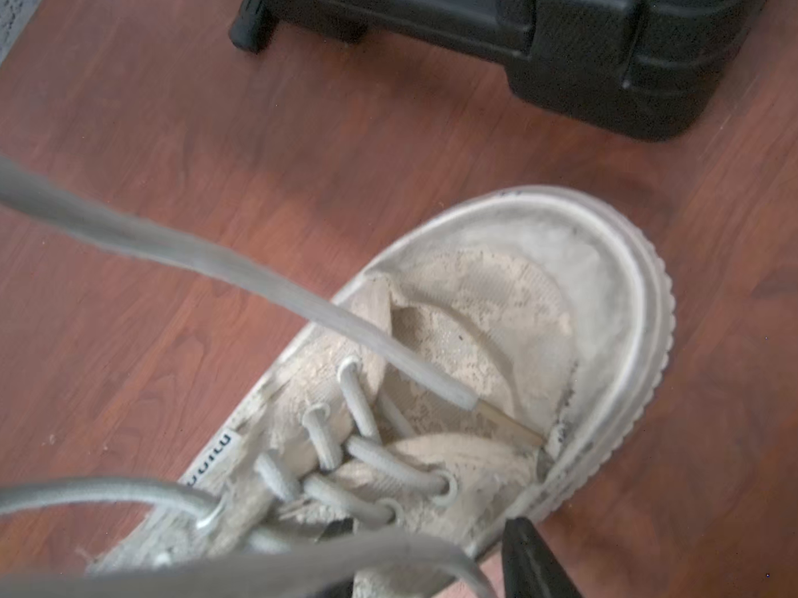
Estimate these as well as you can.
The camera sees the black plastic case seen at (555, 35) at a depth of 4.6 inches.
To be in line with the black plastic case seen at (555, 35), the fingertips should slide 1.4 inches to the right.
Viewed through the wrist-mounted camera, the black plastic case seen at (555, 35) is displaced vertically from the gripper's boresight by 4.3 inches up.
